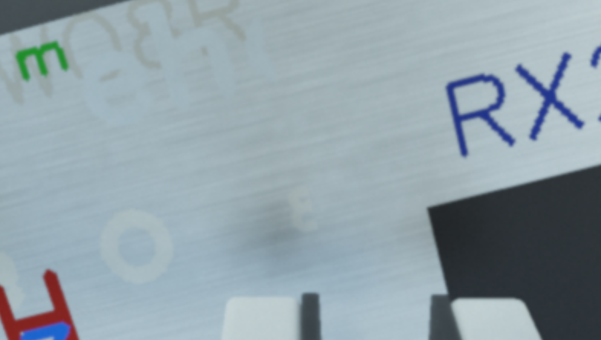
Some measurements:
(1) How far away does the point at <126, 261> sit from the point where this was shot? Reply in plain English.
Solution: Its depth is about 0.148 metres.
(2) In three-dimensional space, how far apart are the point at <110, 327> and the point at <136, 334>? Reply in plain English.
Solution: I'd say 0.004 metres.
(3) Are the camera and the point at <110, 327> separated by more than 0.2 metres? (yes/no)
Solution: No
